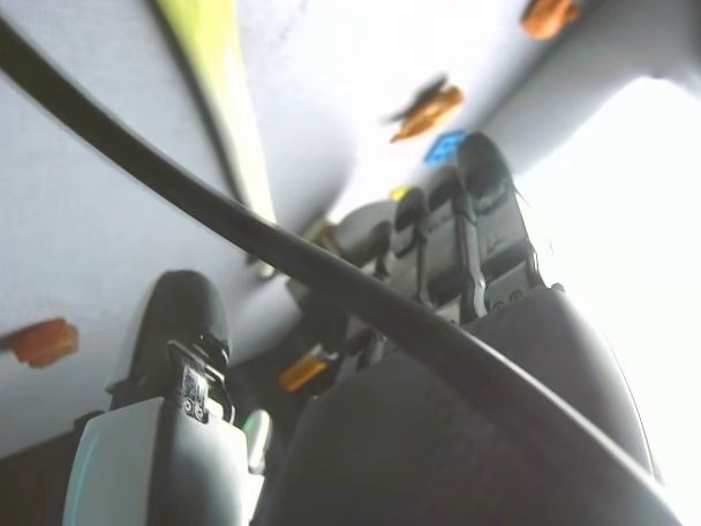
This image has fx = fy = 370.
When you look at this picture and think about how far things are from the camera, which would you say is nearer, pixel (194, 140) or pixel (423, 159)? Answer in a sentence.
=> Pixel (194, 140) is nearer.
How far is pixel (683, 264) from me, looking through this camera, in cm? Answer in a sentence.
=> Its depth is about 41.9 cm.
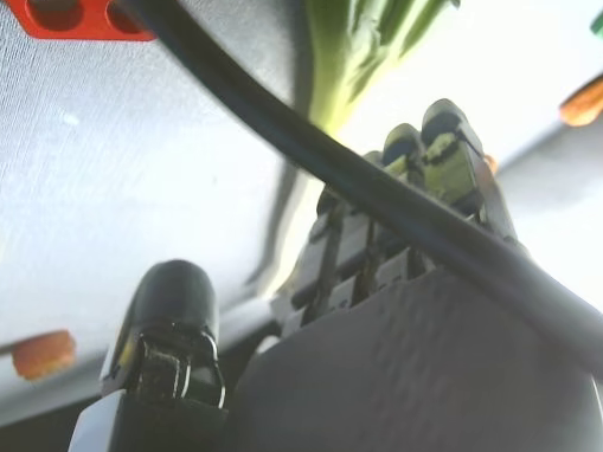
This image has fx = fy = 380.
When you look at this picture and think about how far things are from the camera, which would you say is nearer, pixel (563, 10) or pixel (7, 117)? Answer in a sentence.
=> Pixel (7, 117) is nearer.
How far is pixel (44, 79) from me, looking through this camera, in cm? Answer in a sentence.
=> Its depth is about 12.3 cm.
